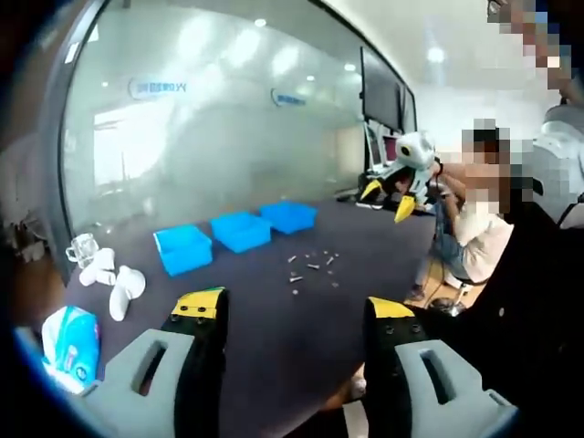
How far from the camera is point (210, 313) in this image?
0.07 m

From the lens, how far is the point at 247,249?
45.6cm

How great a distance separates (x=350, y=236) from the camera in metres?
0.52

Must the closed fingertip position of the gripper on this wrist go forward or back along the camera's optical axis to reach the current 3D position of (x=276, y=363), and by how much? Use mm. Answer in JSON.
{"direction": "forward", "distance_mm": 45}

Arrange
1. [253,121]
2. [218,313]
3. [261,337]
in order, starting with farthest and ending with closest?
[253,121] → [261,337] → [218,313]

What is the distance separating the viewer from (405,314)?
0.08 meters

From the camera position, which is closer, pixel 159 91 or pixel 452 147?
pixel 159 91

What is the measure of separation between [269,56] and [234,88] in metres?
0.29

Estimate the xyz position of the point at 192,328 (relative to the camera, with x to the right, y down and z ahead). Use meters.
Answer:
(-0.042, 0.047, 0.058)

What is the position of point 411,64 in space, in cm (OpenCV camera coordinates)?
(167.6, -215.4, 184.8)

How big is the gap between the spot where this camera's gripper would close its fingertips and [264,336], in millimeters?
148

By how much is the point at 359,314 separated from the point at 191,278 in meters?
0.31

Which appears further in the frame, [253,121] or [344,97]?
[344,97]

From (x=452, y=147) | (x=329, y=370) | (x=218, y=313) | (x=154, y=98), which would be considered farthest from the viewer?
(x=452, y=147)

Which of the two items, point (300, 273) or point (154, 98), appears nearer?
point (300, 273)

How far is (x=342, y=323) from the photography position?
0.23 m

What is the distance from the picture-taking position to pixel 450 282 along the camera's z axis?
3.868ft

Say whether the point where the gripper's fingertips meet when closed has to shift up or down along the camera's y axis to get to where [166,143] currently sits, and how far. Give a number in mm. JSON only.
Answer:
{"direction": "up", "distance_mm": 285}

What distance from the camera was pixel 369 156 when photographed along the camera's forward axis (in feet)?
3.09

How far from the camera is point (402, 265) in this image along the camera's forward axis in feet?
1.17

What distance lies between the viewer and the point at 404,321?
0.233 ft

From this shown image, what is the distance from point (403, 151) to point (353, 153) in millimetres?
1128

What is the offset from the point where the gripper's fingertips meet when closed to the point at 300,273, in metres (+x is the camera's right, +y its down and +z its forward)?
(0.009, 0.070, 0.235)

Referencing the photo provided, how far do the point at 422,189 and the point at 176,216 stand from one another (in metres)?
0.76

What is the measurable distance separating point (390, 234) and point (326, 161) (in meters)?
0.77

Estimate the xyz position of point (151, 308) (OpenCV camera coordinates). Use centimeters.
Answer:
(-24.2, 16.3, 22.1)

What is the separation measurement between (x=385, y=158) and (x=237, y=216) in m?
1.14
